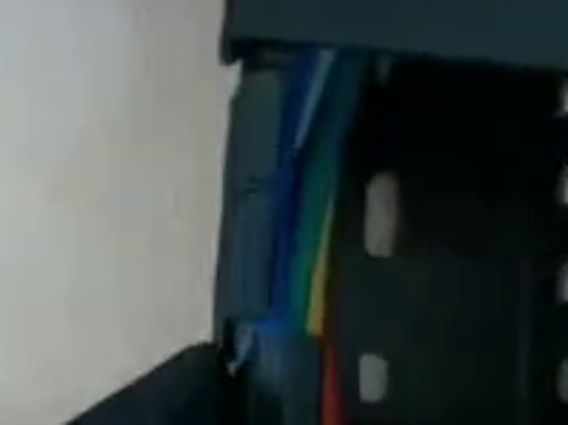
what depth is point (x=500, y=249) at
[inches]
5.3
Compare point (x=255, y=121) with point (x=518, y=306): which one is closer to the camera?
point (x=255, y=121)
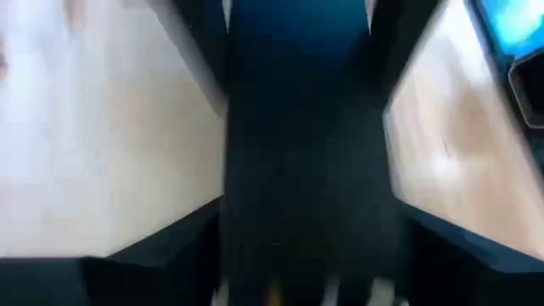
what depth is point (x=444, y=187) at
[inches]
6.3
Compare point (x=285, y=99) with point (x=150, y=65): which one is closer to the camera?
point (x=285, y=99)
